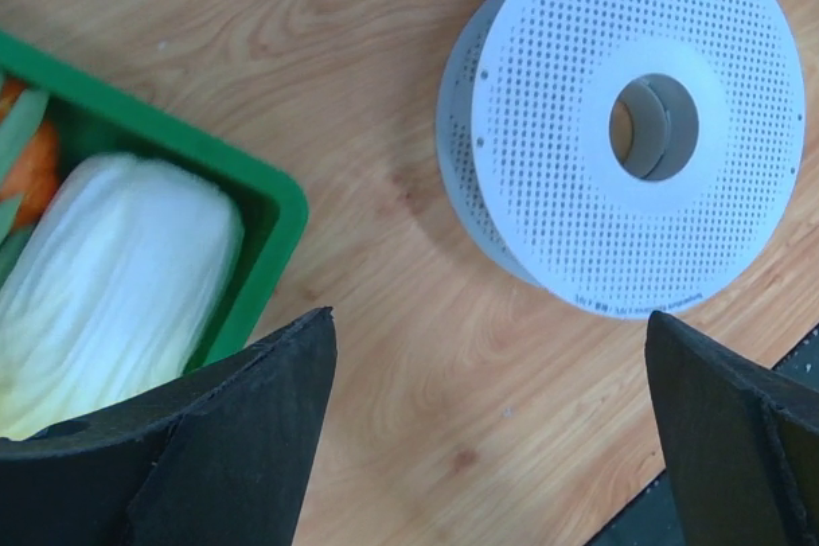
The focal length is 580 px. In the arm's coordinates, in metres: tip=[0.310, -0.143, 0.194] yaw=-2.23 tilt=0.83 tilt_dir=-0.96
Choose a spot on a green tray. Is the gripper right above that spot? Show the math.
Green tray: at (105, 123)
Going straight down, the gripper lands at: (386, 250)
Gap right in the picture ≈ -0.122 m
Gap up in the picture ≈ 0.059 m
Picture right, in the arm's axes = (cos(yaw), sin(yaw)) = (cos(-2.23), sin(-2.23)) = (-0.612, -0.790)
Picture up, in the arm's axes = (-sin(yaw), cos(yaw)) = (0.790, -0.612)
Move = gap right · picture right + gap up · picture up = -0.122 · (-0.612, -0.790) + 0.059 · (0.790, -0.612) = (0.121, 0.060) m
Goal = tip + move = (0.310, -0.143) + (0.121, 0.060) = (0.431, -0.083) m
Distance to move = √(0.121² + 0.060²) = 0.135 m
Lined up (within 0.02 m)? 0.135 ≥ 0.02, so no
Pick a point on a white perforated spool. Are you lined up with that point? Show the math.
White perforated spool: at (640, 2)
Going straight down, the gripper lands at: (386, 250)
Gap right in the picture ≈ 0.114 m
Gap up in the picture ≈ 0.127 m
Picture right, in the arm's axes = (cos(yaw), sin(yaw)) = (cos(-2.23), sin(-2.23)) = (-0.612, -0.790)
Picture up, in the arm's axes = (-sin(yaw), cos(yaw)) = (0.790, -0.612)
Move = gap right · picture right + gap up · picture up = 0.114 · (-0.612, -0.790) + 0.127 · (0.790, -0.612) = (0.031, -0.168) m
Goal = tip + move = (0.310, -0.143) + (0.031, -0.168) = (0.341, -0.311) m
Distance to move = √(0.031² + (-0.168)²) = 0.171 m
Lined up (within 0.02 m)? 0.171 ≥ 0.02, so no
